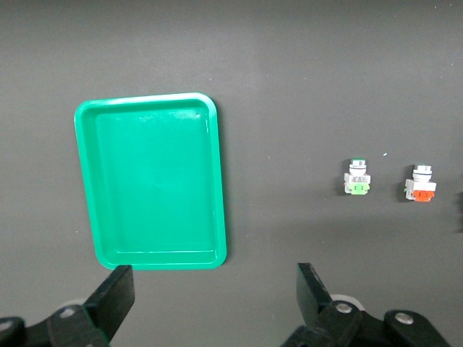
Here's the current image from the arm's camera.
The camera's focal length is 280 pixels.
viewer distance to the green tray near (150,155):
53.8 cm
lateral correction for the green tray:
left
Wrist-cam up/down from the tool axis toward the green tray:
up
